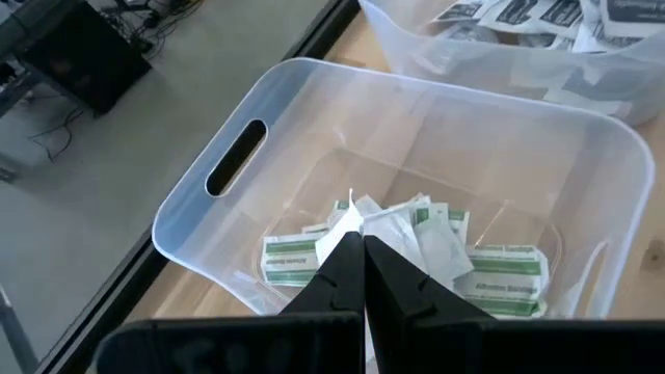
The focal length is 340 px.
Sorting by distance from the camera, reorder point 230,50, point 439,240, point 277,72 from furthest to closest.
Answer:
point 230,50, point 277,72, point 439,240

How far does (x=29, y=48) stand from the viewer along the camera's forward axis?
67.53 inches

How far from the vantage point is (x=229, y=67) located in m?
1.982

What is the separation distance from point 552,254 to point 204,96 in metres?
2.034

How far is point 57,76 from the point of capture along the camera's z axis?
1.841 meters

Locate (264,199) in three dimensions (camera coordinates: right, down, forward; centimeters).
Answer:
(-5.7, 0.8, 26.9)

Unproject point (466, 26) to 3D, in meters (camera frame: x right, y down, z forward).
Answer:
(0.104, -0.130, 0.266)

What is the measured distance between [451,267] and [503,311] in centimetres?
3.2

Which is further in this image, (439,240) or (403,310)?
(439,240)

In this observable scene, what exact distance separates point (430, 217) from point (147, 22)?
294.1 centimetres

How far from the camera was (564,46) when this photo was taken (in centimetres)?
20.8

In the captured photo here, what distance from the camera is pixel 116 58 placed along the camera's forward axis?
204.9 centimetres

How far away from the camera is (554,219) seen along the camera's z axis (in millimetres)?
190

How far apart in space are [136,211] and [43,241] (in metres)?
0.621

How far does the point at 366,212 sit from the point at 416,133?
0.077m

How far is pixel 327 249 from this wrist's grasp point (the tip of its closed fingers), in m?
0.107

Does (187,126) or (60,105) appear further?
(60,105)

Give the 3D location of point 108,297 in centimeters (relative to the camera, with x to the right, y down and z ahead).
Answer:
(-17.6, 8.3, 25.8)

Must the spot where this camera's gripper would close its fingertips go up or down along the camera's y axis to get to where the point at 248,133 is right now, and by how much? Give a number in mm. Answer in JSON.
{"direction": "up", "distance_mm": 59}

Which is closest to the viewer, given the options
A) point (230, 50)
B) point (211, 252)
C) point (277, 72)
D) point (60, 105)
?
point (277, 72)

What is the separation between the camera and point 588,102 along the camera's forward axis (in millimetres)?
205

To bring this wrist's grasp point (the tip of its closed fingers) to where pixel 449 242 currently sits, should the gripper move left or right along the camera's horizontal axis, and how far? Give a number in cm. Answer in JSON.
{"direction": "right", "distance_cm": 5.3}

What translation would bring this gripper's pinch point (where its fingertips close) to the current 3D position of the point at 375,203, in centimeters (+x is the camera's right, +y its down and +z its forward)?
(1.6, -1.1, 11.0)

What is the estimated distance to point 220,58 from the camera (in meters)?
2.053

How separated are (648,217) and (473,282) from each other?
0.321ft

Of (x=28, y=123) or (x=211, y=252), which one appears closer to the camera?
(x=211, y=252)

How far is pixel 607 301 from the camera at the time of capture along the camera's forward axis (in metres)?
0.163
